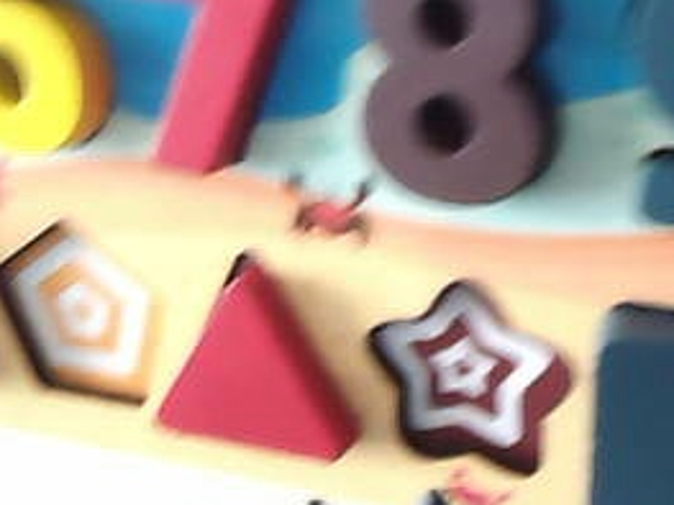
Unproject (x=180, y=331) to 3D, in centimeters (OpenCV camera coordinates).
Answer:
(-3.1, 1.6, 23.5)

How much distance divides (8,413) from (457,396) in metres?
0.105

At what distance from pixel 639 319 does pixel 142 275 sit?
100 mm

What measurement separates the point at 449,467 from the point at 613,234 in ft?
0.192

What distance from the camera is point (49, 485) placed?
0.862 ft

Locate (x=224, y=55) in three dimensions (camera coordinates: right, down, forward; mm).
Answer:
(-19, -33, 202)

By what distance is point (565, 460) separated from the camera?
20.9 cm

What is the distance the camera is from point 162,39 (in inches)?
8.45

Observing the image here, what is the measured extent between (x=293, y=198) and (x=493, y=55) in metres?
0.052

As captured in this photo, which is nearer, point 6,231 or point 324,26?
point 324,26

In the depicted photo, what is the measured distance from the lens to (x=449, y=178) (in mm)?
189

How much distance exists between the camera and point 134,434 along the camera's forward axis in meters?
0.248

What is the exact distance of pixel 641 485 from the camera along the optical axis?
0.188m

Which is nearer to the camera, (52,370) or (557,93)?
(557,93)

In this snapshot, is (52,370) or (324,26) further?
(52,370)

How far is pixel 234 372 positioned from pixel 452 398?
0.139ft

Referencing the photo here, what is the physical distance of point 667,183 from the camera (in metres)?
0.176

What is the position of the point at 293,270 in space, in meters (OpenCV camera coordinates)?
(-0.008, 0.003, 0.220)

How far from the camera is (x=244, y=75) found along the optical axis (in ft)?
0.663

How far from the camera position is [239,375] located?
0.735 ft

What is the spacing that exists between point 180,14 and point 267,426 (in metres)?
0.078
